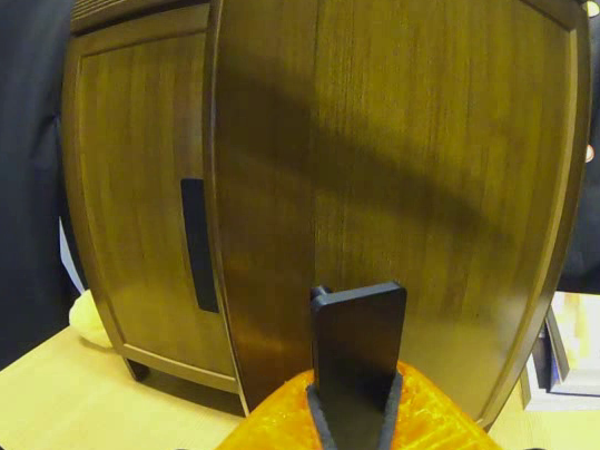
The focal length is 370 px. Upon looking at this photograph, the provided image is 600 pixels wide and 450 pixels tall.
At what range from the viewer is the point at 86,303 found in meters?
0.577

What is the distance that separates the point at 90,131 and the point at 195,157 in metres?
0.155

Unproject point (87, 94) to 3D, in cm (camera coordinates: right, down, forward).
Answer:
(-25.1, -16.3, 32.9)

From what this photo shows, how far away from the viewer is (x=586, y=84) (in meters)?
0.182

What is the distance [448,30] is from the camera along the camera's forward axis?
145 mm

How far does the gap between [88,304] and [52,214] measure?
1.669ft

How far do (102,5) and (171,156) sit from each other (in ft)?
0.770

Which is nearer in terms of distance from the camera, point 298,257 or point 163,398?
point 298,257

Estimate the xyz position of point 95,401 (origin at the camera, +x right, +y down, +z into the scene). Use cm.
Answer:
(-36.3, 33.3, 45.7)

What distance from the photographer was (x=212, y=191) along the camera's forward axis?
142 mm

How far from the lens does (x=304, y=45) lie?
128 mm

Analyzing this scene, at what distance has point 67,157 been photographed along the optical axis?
0.362 m

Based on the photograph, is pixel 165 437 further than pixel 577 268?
No

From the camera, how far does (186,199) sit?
0.952 ft

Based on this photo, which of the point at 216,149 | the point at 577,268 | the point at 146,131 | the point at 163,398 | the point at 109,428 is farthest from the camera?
the point at 577,268

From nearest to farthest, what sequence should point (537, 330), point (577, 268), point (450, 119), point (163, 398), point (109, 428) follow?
1. point (450, 119)
2. point (537, 330)
3. point (109, 428)
4. point (163, 398)
5. point (577, 268)

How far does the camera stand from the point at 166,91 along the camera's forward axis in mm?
301

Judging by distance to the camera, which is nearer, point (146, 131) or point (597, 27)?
point (146, 131)

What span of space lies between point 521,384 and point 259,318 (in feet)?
1.759

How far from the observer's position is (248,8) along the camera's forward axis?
0.377 ft

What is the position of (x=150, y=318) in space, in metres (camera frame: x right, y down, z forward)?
(-0.197, 0.135, 0.420)

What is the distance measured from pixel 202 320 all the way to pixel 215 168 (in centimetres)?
30.2

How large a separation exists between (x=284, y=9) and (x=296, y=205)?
9.4 cm
